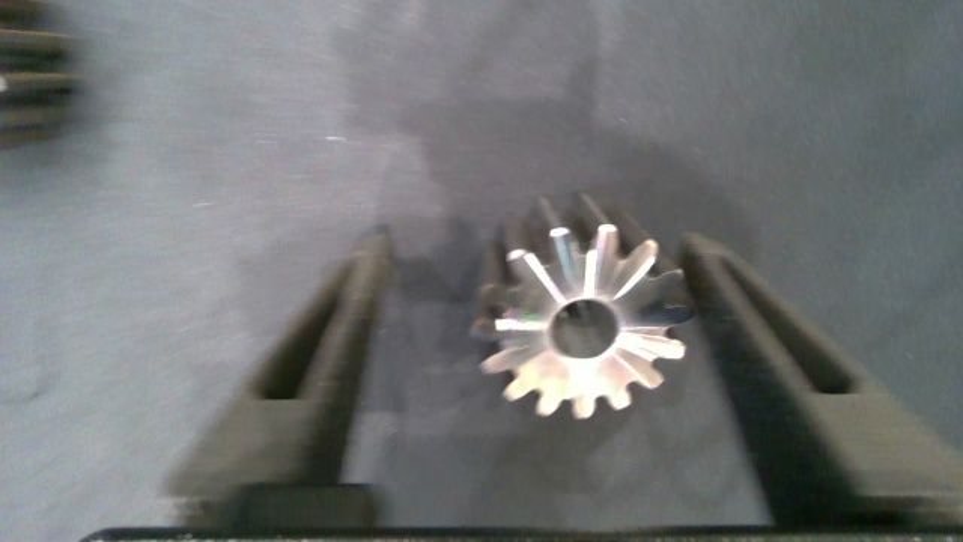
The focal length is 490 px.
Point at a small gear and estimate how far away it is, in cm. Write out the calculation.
Pixel: (580, 328)
Edges: (507, 302), (683, 343)
Size in the image = sqrt((683 - 507)^2 + (343 - 302)^2) = 181 px
Physical size: about 4.2 cm
Distance = focal length * physical size / size in the image = 490 * 4.2 / 181 = 11.4 cm
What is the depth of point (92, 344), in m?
0.145
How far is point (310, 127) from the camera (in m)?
0.122
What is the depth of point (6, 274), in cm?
13.6
